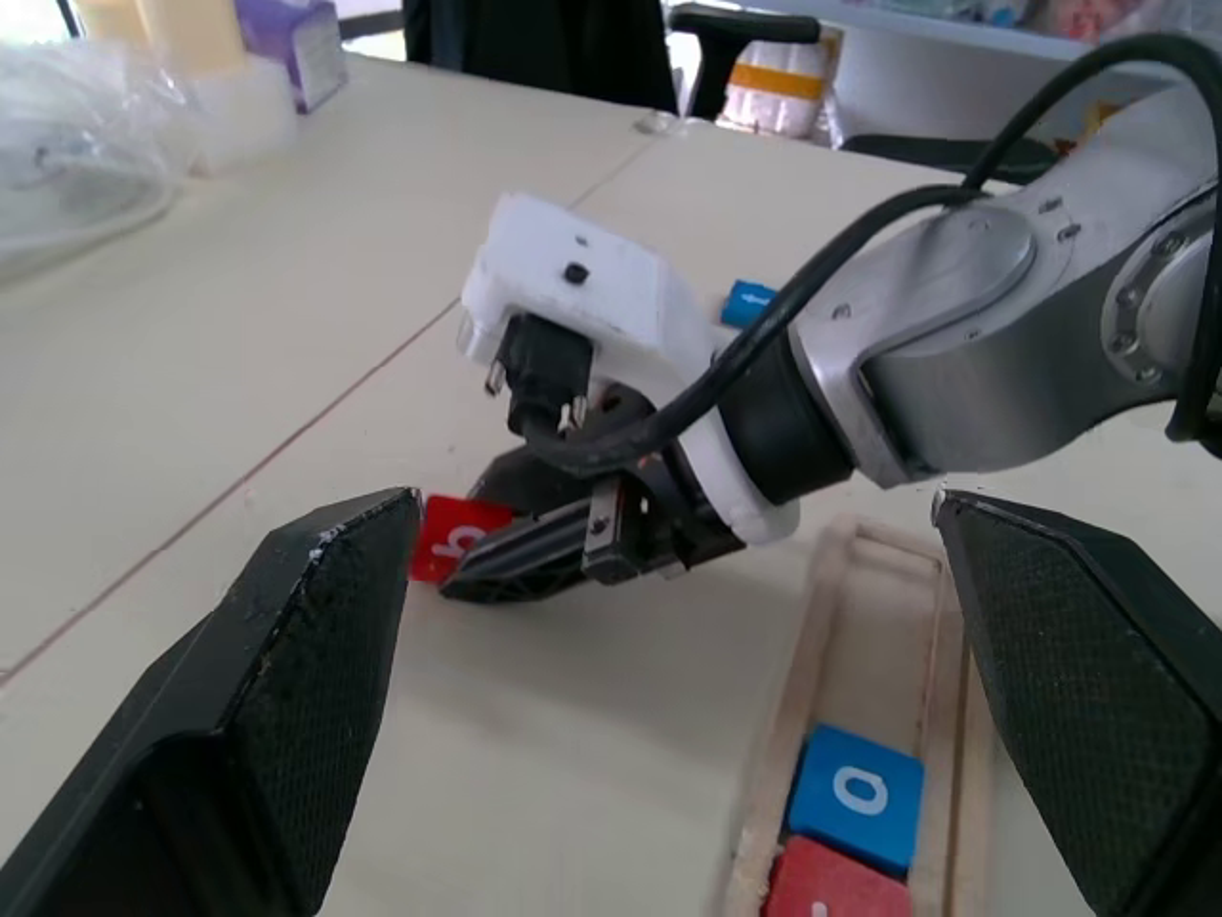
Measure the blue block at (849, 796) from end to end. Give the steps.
True span ~ 3.1 cm
Edges: (797, 776), (916, 821)
Span in pixels = sqrt((916 - 797)**2 + (821 - 776)**2) = 127 px
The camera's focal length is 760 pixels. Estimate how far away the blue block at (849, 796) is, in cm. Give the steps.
Depth = focal length * true span / span in pixels = 760 * 3.1 / 127 = 18.6 cm
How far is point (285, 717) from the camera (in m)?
0.064
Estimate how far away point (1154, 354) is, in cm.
14.6
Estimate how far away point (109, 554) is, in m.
0.236
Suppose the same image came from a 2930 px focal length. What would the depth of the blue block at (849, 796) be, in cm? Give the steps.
Depth = focal length * true span / span in pixels = 2930 * 3.1 / 127 = 71.5 cm
